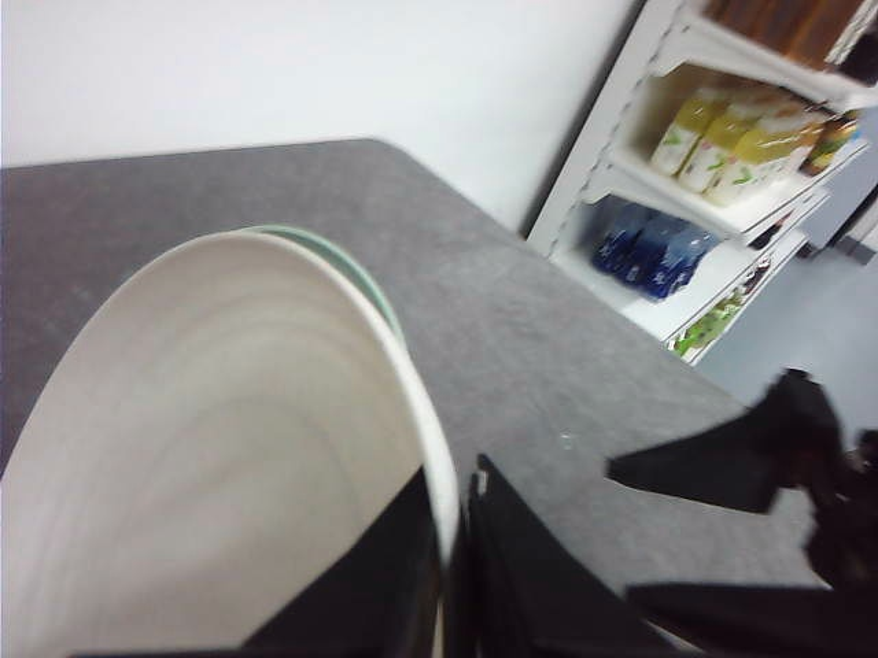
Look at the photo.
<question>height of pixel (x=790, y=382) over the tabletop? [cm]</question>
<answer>approximately 25.0 cm</answer>
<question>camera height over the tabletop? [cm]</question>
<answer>approximately 37.1 cm</answer>
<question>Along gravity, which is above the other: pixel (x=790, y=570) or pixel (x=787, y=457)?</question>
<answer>pixel (x=787, y=457)</answer>
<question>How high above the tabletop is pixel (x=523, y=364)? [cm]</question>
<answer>approximately 0.0 cm</answer>
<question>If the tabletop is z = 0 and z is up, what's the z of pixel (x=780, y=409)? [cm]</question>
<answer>approximately 24.3 cm</answer>
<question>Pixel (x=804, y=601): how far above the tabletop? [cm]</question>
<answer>approximately 22.3 cm</answer>
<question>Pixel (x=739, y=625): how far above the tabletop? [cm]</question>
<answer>approximately 21.3 cm</answer>
